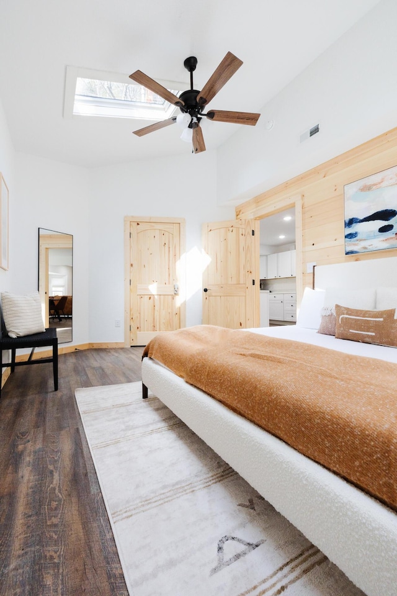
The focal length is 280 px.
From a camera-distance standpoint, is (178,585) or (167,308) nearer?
(178,585)

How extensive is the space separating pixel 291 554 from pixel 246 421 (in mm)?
428

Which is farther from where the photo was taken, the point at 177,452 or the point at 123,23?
the point at 123,23

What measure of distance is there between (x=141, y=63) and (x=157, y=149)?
1.71 metres

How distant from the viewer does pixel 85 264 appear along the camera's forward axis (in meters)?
4.67

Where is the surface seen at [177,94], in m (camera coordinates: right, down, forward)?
(-0.25, -2.44, 3.40)

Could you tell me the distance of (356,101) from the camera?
102 inches

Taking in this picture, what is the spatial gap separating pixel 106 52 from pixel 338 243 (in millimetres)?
2947

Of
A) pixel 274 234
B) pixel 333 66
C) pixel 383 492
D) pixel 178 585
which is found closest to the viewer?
pixel 383 492

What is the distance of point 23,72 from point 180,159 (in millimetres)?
2674

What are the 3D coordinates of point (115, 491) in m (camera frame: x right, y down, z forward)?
(-0.37, 0.87, 1.28)

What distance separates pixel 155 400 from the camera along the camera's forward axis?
2.37 meters

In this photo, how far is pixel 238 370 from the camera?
1.28 meters

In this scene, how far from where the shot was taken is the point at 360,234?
2850 mm

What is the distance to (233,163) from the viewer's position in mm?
4512

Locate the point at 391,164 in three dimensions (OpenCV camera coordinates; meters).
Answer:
(1.77, -1.22, 2.60)

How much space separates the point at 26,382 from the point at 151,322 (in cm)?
221

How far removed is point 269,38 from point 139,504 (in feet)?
12.3

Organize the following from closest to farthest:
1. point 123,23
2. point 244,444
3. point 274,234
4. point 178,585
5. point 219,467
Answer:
point 178,585, point 244,444, point 219,467, point 123,23, point 274,234

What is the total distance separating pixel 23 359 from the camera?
3.71m

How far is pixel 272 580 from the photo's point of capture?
2.84 ft

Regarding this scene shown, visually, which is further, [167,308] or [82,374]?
[167,308]

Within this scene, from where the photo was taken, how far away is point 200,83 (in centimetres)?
315
